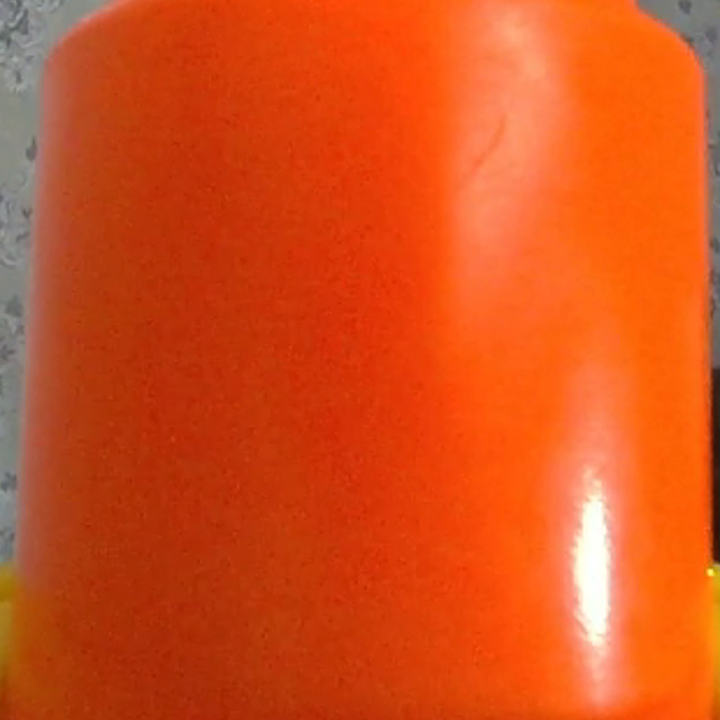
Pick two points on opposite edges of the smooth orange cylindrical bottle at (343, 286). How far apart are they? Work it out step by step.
Physical span ≈ 4.9 cm
Edge pixels: (33, 286), (704, 286)
Span in pixels = 704 − 33 = 671 px
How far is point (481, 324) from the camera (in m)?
0.055
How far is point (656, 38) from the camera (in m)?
0.064
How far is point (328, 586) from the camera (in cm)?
5.3
